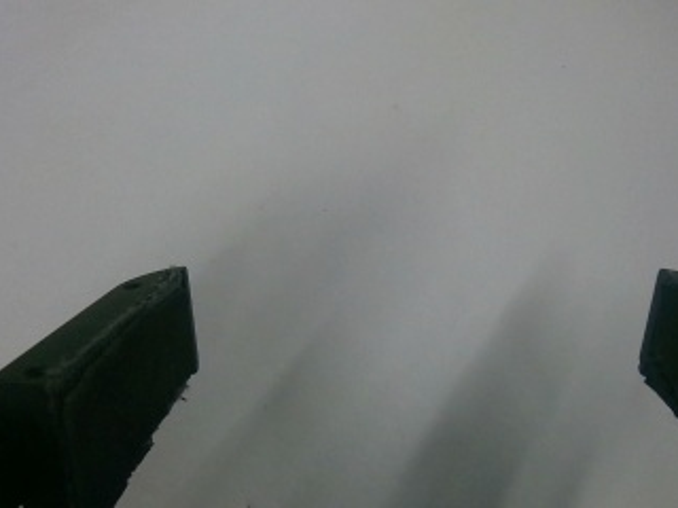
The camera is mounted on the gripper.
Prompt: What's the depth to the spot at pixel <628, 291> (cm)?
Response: About 13.4 centimetres

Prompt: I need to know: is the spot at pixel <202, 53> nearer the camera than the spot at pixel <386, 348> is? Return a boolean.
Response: False

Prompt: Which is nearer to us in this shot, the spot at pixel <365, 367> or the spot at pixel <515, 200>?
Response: The spot at pixel <365, 367>

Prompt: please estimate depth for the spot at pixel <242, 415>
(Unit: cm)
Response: About 12.2 centimetres

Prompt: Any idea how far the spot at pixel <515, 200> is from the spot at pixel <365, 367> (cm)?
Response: About 7.5 centimetres

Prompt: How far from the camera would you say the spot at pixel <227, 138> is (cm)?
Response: About 16.3 centimetres

